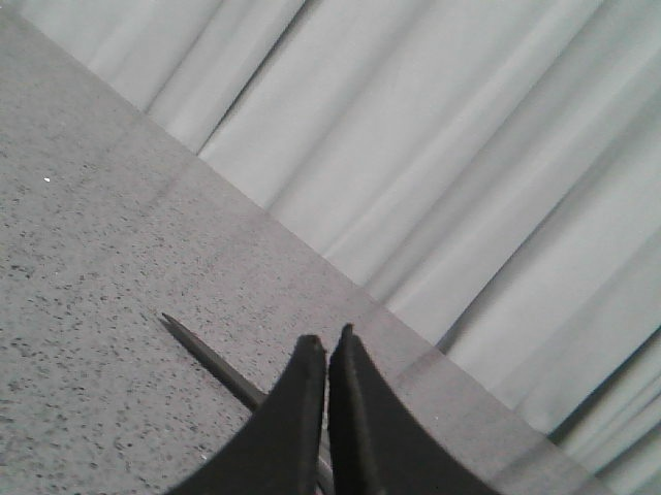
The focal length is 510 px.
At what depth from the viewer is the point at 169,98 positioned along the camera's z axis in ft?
1.875

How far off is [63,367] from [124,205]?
6.89 inches

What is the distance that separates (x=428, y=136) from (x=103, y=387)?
1.515 feet

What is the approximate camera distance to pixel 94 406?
211mm

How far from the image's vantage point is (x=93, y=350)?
0.771 ft

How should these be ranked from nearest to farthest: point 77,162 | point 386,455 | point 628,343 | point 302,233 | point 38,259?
point 386,455
point 38,259
point 77,162
point 302,233
point 628,343

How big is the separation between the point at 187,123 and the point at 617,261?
21.40 inches

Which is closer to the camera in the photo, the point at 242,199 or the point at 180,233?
the point at 180,233

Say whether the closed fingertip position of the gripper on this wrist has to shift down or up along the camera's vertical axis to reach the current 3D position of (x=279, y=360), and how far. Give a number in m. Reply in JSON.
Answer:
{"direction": "down", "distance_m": 0.059}

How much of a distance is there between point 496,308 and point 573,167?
0.663 feet

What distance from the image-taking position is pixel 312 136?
589 millimetres

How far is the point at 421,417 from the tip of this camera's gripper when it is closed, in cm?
37.6

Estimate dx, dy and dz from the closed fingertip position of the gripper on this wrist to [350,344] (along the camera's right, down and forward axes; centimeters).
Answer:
(0.4, -0.9, -1.2)

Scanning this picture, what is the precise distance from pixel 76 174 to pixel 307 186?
1.016ft

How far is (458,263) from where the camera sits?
0.632 metres

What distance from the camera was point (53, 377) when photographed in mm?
207

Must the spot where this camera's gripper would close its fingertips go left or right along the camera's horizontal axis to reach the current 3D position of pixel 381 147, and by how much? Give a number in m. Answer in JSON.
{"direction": "right", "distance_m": 0.060}

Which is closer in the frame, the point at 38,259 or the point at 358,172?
the point at 38,259

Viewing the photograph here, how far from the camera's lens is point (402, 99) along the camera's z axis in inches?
23.79

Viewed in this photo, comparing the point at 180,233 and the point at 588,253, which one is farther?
the point at 588,253

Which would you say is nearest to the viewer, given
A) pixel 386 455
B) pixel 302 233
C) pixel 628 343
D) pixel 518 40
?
pixel 386 455

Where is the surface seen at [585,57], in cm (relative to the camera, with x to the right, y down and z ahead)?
(29.5, -19.8, 59.8)

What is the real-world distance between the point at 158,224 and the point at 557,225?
50.4 cm

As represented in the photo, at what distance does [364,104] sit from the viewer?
0.608 m

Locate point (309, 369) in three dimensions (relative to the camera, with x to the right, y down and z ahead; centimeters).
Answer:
(-0.4, 2.6, 9.4)

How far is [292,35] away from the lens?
1.811ft

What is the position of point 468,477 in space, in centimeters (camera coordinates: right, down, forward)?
(1.7, 3.2, 6.5)
